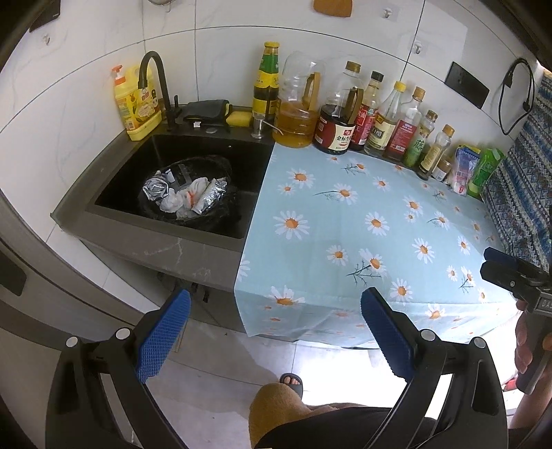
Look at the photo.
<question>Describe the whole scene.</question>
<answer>A wide-angle view looks down on a kitchen corner with white tiled walls and a pale floor. A dark sink holding a black bag of crumpled wrappers is on the left, and a light blue daisy-patterned cover lies beside it with bottles lined up along the back. Blue and black gripper parts reach in from the bottom, and a person's hand is partly visible at the right edge.</answer>
<question>Who's closer to the camera, pixel (407,70) or pixel (454,175)? Reply in plain English.</question>
<answer>For pixel (407,70) versus pixel (454,175), closer to the camera is pixel (407,70).</answer>
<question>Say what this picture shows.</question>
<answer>A kitchen counter with a dark sink, a daisy-patterned light blue cover and a row of bottles is seen from above, with blue and black gripper parts in the foreground.</answer>
<question>Distance of the black-bag bin at (221,166) from the lens? Reply in plain English.</question>
<answer>In this image, the depth of the black-bag bin at (221,166) is roughly 55.5 centimeters.</answer>
<question>So how far is the black-bag bin at (221,166) from the sink at (121,193)? Reply in plain English.</question>
<answer>The estimated distance from the sink at (121,193) to the black-bag bin at (221,166) is 30.3 centimeters.</answer>
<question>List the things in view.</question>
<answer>A sink, a black faucet, a black bag with crumpled wrappers, a yellow pouch, bottles, a jug, a floral cover, gripper parts, a hand and a sandal.</answer>
